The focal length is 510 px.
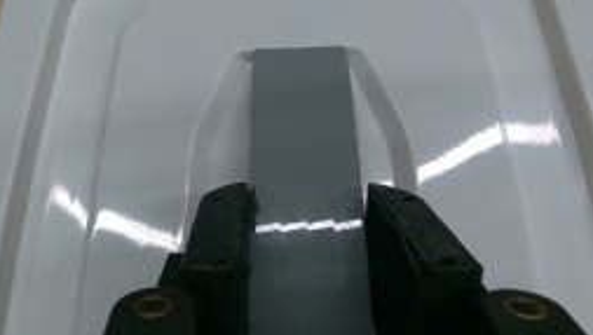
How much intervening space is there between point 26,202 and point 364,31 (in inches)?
4.29

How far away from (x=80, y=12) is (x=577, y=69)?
0.493 feet

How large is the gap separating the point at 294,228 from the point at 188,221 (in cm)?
4.3

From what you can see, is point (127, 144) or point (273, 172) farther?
point (127, 144)

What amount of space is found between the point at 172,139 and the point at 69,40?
0.152ft

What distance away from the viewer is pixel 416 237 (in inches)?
3.28

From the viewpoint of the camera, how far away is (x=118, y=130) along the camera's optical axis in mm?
142

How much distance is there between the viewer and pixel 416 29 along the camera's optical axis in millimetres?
160

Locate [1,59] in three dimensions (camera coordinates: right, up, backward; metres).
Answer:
(-0.086, 0.031, -0.144)

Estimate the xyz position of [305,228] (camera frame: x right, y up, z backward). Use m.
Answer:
(0.002, -0.012, -0.101)

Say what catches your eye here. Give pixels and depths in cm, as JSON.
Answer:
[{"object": "grey strip handle", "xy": [301, 134], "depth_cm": 11.7}, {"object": "lid", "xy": [59, 158], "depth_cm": 13.8}]

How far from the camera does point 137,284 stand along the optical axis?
0.127 meters

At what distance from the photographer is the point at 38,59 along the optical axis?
0.145 meters

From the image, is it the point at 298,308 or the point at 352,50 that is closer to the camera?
the point at 298,308

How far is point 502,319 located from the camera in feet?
0.219

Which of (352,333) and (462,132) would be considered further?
(462,132)

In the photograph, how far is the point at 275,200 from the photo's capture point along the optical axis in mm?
105

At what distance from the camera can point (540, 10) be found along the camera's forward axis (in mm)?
165
